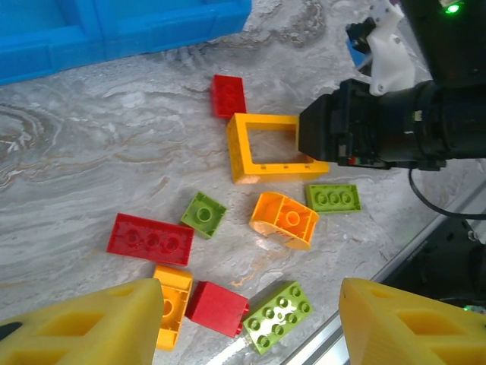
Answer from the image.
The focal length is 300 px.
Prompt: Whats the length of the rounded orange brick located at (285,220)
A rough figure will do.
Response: Roughly 0.06 meters at its longest.

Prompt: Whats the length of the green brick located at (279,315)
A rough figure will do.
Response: Roughly 0.06 meters at its longest.

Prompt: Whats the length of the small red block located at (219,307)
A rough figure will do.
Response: Roughly 0.04 meters at its longest.

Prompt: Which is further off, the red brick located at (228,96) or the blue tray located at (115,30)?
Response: The red brick sits farther back.

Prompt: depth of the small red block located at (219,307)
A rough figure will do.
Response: The small red block located at (219,307) sits about 0.24 meters away.

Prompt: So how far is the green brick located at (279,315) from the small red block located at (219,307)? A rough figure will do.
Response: Just about 0.06 meters.

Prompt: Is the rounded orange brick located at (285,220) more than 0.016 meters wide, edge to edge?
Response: Yes.

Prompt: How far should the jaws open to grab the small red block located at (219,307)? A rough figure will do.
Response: I'd estimate 0.03 meters.

